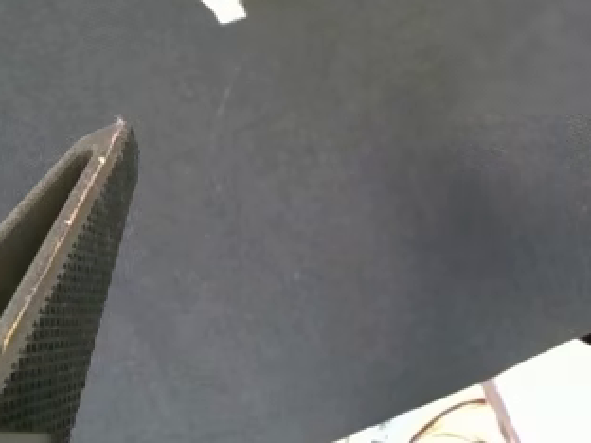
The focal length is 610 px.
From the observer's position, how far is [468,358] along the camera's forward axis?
1.013 ft

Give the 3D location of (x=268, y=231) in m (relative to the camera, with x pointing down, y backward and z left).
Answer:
(0.005, -0.301, 0.013)

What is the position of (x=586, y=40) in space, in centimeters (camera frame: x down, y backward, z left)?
(-7.9, -26.1, -12.7)

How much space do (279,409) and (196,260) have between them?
3.64 inches

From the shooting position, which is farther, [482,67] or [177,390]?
[177,390]

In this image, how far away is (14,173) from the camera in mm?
307

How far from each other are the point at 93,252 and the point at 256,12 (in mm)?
199

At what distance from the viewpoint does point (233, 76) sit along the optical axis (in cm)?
28.2

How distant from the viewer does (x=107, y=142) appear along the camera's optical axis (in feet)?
0.368

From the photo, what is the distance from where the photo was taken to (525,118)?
27.2 cm

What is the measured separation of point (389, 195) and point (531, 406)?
0.136 metres

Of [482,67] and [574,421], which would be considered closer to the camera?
[482,67]

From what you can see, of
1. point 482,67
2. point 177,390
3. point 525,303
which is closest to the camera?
point 482,67

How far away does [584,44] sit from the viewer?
0.261 meters

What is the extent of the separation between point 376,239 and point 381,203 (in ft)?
0.060

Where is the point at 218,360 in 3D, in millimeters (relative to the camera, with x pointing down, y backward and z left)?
(73, -323, 40)

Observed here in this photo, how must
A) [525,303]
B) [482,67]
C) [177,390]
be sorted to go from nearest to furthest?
[482,67] → [525,303] → [177,390]

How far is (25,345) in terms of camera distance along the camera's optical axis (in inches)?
3.05

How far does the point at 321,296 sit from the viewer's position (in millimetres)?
307

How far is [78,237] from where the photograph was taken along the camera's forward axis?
9.4 cm

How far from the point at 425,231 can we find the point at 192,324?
128 millimetres

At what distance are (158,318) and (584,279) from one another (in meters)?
0.213
